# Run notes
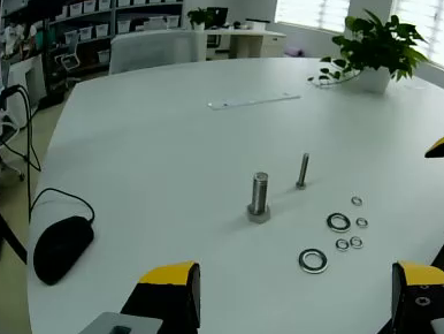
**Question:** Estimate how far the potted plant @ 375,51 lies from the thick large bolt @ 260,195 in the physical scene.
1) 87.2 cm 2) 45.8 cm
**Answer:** 1

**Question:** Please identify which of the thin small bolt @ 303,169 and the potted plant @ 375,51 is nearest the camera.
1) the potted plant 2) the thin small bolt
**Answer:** 2

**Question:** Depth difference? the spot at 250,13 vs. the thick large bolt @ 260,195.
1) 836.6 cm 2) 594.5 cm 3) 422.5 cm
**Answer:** 3

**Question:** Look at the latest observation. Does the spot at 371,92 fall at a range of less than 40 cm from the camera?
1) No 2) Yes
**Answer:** 1

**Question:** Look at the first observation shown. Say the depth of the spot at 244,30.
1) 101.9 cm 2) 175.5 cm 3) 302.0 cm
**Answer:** 3

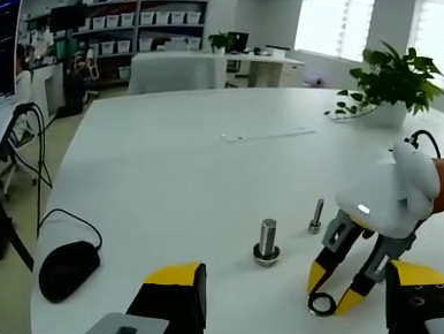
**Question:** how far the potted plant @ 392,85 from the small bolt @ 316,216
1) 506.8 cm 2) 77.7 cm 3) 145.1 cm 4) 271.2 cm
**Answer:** 2

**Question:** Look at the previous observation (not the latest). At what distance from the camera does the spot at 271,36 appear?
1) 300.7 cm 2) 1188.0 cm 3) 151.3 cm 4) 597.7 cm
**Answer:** 1

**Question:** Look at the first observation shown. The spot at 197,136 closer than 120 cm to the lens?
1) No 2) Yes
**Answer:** 2

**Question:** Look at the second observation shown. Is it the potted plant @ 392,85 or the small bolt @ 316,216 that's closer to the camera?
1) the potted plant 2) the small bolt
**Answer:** 2

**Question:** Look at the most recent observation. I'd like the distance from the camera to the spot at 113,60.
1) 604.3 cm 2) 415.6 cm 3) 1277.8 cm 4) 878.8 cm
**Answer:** 2

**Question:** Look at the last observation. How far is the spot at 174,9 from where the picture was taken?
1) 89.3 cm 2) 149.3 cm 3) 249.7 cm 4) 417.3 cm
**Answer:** 4

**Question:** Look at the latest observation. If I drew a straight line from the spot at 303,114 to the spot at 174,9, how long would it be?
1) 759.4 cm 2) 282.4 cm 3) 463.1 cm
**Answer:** 3

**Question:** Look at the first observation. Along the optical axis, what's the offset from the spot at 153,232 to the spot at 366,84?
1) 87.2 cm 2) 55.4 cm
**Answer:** 2

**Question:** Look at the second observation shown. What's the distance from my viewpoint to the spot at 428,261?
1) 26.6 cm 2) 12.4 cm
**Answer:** 1

